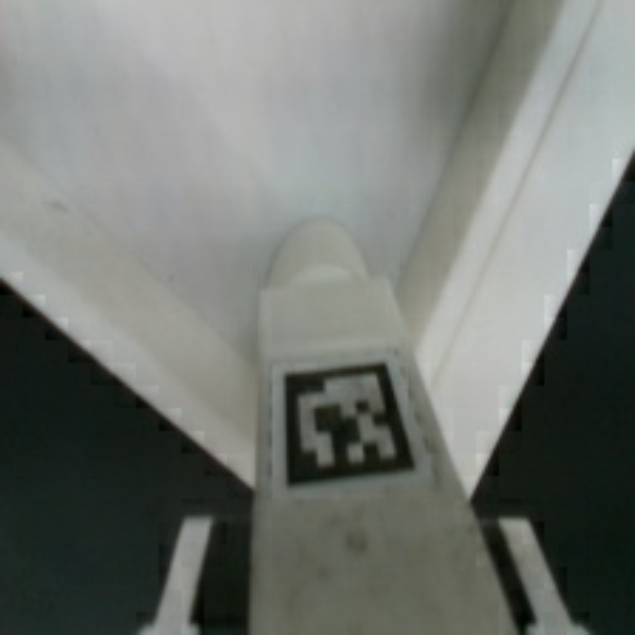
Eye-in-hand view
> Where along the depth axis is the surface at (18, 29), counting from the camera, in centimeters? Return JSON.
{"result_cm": 11.7}
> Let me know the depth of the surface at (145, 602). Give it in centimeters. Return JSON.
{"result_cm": 15.6}
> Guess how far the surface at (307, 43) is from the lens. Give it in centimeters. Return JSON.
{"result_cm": 12.2}
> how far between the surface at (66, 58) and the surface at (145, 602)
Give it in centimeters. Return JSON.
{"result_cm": 10.2}
